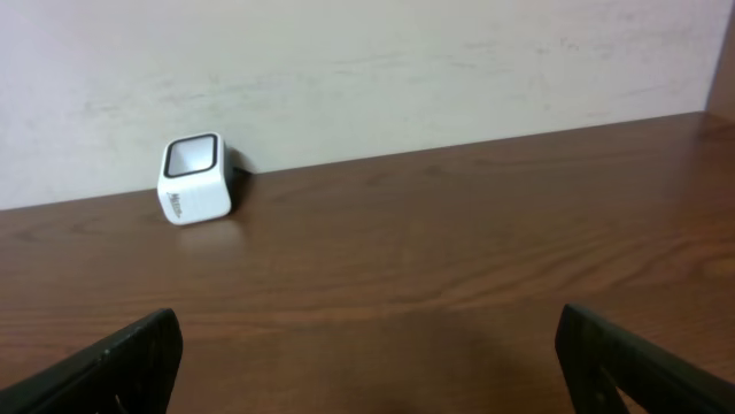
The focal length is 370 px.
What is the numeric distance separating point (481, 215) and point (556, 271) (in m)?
0.108

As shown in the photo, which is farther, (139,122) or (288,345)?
(139,122)

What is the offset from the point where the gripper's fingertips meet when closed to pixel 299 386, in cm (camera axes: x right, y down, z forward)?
(-4.6, 9.5, 17.1)

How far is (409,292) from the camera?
0.329 metres

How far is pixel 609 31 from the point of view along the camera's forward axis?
1.685 feet

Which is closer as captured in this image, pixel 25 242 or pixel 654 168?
pixel 654 168

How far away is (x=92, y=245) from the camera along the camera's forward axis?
48.4 centimetres

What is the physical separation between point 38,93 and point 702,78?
0.976 meters

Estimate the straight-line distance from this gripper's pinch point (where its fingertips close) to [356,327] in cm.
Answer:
22.0

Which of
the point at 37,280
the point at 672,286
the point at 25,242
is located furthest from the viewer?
the point at 25,242

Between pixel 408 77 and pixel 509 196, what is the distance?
226 mm

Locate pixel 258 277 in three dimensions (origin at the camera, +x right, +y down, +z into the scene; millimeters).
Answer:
(-107, 73, 378)

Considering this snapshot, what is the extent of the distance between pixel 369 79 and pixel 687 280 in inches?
16.69

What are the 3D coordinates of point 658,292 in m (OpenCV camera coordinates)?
(0.231, 0.068, 0.289)

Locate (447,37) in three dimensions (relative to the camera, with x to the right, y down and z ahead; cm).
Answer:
(11.5, -23.2, 51.2)

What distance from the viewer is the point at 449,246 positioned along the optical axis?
377 millimetres

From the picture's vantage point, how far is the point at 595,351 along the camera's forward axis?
8.1cm

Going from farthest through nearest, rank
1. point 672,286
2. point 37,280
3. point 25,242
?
point 25,242
point 37,280
point 672,286

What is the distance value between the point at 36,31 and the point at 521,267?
0.675 m

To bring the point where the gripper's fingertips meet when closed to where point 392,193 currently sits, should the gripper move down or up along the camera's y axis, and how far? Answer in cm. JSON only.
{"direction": "up", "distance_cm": 5.0}

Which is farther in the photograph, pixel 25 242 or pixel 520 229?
pixel 25 242

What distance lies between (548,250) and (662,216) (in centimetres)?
12.8

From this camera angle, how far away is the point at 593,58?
1.737ft

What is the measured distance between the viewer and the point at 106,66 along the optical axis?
0.522 metres

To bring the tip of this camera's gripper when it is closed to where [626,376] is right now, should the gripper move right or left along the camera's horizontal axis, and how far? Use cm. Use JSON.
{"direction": "right", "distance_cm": 5.1}

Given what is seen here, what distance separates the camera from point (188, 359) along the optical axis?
30.2 centimetres

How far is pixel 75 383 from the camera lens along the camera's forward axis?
63mm
